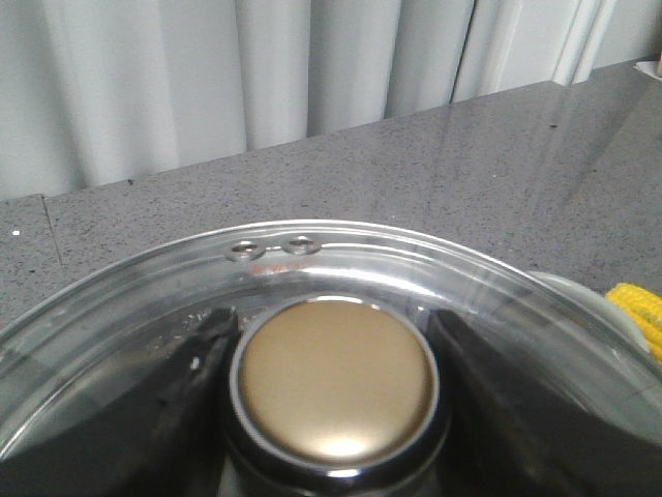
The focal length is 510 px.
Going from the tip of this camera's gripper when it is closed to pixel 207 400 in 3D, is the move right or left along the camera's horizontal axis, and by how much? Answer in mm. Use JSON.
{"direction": "left", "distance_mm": 21}

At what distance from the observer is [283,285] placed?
0.22 meters

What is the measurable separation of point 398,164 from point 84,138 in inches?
12.00

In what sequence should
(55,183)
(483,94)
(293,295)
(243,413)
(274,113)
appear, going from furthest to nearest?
(483,94) → (274,113) → (55,183) → (293,295) → (243,413)

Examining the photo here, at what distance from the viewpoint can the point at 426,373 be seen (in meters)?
0.09

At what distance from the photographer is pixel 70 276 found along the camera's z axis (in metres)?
0.38

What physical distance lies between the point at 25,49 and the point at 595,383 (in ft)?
1.42

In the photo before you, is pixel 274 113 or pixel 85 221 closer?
pixel 85 221

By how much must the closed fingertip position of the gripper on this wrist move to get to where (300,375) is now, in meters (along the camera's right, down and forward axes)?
(-0.005, -0.007, -0.025)

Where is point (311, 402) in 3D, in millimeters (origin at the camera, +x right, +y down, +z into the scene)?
(-3, 30, 87)

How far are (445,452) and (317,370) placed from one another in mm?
27

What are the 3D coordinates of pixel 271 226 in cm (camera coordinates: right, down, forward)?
(-2.6, -0.1, 21.8)

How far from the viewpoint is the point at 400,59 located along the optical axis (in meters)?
0.62

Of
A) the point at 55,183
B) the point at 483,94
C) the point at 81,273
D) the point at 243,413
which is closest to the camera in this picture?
the point at 243,413

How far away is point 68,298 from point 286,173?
345 millimetres

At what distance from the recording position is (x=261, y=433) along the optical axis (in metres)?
0.08

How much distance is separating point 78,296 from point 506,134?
1.787 ft

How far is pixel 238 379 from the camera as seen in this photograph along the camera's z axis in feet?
0.29

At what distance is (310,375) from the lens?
0.09 m

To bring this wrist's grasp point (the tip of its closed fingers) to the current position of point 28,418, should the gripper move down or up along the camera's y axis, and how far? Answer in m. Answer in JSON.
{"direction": "down", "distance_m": 0.025}

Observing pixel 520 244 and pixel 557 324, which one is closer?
pixel 557 324

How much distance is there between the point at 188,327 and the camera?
0.10 m

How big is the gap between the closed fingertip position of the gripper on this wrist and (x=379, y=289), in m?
0.11

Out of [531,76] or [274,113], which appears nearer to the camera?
[274,113]

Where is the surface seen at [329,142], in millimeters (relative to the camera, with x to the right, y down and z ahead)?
(-3, -96, 570)

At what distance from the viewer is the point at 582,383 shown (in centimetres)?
18.4

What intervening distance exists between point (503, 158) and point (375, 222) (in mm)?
197
